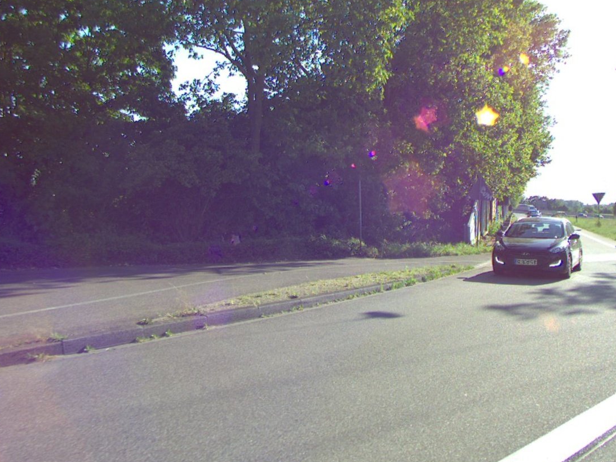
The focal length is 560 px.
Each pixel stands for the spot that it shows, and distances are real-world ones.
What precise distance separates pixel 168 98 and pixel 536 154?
2747 cm

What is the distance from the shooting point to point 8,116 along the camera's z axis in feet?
52.2

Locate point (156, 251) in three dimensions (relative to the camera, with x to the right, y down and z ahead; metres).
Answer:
(-4.17, 0.52, 15.17)

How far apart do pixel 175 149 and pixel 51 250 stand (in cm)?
444

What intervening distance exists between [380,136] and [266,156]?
5.82 m

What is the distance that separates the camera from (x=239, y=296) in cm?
870

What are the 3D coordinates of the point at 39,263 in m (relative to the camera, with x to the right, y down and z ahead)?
(-6.69, 0.79, 13.62)

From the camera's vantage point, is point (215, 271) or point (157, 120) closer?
point (215, 271)

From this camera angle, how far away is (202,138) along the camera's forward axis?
16.7 meters

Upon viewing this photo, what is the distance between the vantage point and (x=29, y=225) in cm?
1583

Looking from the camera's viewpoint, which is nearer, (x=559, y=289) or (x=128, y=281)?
(x=128, y=281)

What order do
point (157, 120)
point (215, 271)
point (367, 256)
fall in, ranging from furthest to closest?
point (157, 120) → point (367, 256) → point (215, 271)

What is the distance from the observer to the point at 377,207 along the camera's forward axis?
22.3 m

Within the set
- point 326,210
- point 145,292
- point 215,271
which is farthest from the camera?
point 326,210

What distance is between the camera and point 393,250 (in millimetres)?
19864

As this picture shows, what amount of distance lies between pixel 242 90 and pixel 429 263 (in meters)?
10.1

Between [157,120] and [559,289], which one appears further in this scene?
[157,120]

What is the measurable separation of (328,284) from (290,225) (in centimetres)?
876

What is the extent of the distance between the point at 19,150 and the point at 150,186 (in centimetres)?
419

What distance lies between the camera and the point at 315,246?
59.5 feet

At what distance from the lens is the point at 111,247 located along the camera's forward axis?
14366 mm

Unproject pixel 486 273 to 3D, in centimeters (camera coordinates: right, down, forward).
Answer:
(442, 101, 1432)

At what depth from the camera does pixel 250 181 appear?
689 inches
